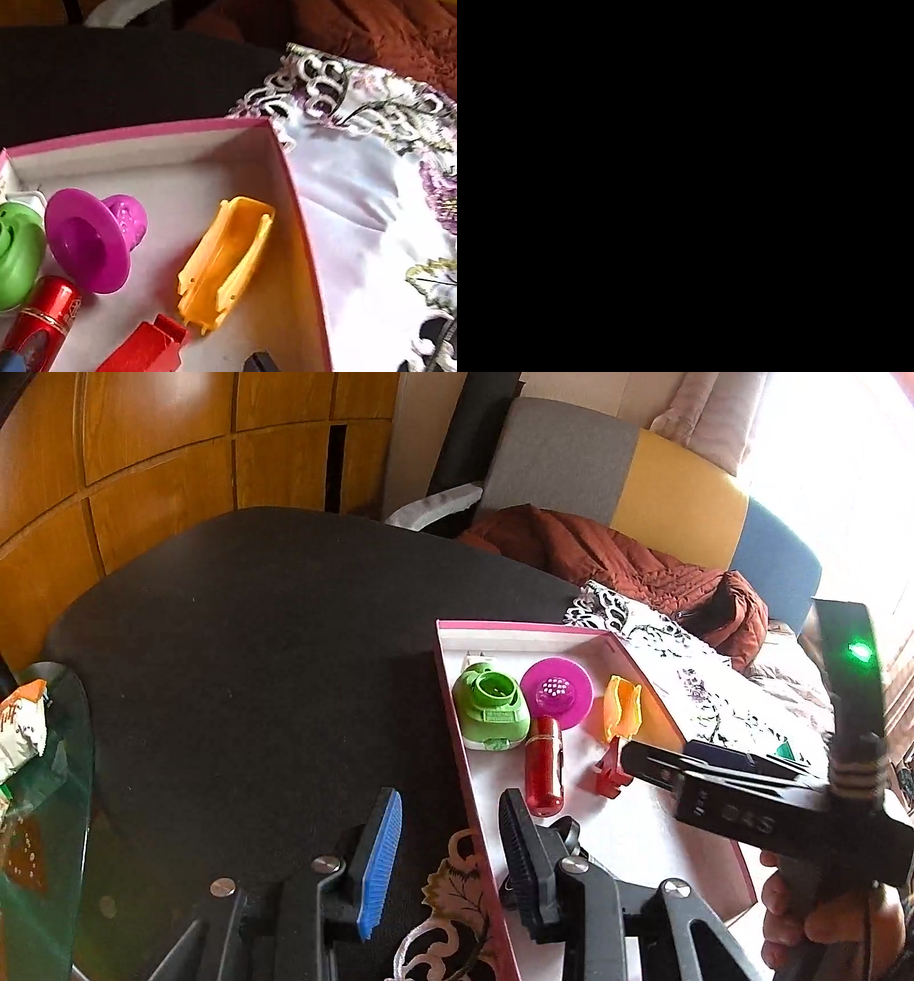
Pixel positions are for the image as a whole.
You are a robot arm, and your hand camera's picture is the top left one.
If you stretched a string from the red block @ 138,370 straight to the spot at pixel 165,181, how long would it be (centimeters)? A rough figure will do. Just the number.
14
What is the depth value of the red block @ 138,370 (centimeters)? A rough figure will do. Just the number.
13
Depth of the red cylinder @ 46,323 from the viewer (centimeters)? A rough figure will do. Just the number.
15
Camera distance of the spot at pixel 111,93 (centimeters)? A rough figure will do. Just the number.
34
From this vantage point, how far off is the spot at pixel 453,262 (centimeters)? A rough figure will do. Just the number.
21
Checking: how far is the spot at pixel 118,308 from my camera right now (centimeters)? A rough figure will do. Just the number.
18
